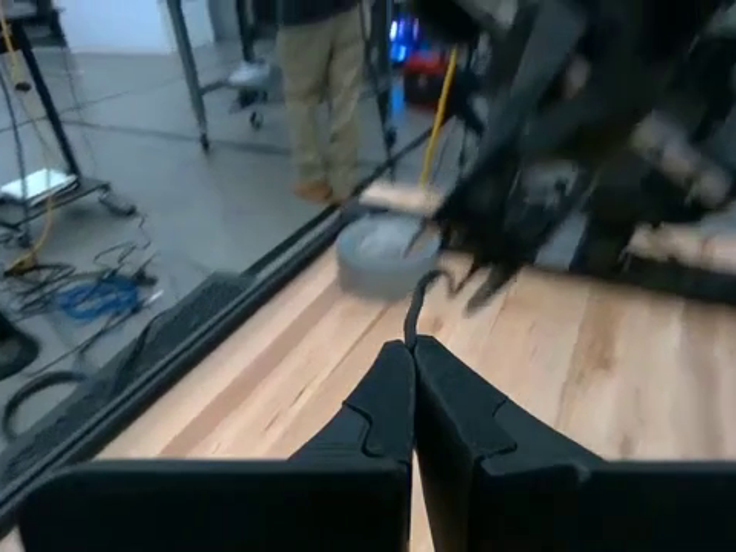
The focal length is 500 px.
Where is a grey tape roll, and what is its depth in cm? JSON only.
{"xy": [382, 267], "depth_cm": 59.7}
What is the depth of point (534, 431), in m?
0.07
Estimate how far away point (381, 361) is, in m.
0.09
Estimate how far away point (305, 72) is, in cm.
203.6
